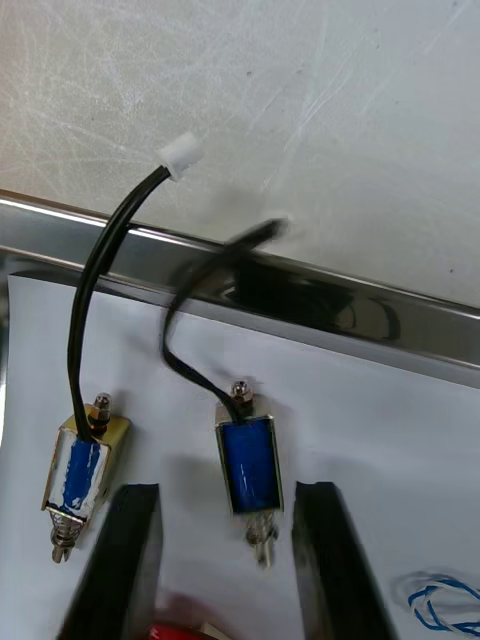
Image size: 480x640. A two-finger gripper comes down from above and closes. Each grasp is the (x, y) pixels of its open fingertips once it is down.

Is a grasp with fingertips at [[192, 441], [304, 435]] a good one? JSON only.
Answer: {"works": true}

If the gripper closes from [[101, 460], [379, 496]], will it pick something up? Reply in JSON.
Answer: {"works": false, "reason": "blocked"}

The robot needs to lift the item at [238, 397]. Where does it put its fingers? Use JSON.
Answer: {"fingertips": [[191, 481], [320, 463]]}

